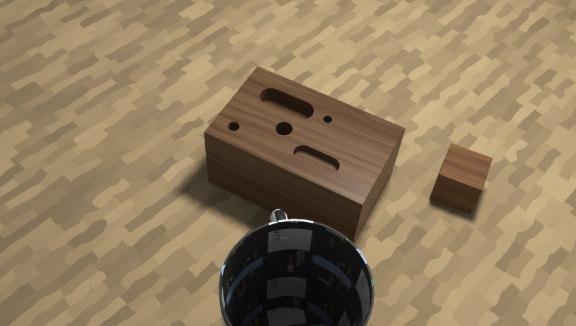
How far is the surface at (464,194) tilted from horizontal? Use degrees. 90°.
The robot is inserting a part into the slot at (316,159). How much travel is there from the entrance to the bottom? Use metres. 0.007 m.
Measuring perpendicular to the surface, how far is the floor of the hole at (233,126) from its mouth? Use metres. 0.010 m.
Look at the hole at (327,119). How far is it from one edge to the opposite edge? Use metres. 0.007 m.
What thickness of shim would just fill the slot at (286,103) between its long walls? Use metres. 0.019 m.
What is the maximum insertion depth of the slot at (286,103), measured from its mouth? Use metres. 0.015 m.
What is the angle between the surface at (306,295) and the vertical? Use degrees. 7°.
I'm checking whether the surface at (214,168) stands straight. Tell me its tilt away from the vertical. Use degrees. 0°.
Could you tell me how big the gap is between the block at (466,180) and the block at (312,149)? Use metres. 0.039 m.
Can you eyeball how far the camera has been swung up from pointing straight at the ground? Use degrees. 37°.
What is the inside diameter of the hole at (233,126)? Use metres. 0.010 m.
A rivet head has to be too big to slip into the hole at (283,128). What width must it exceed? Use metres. 0.014 m.
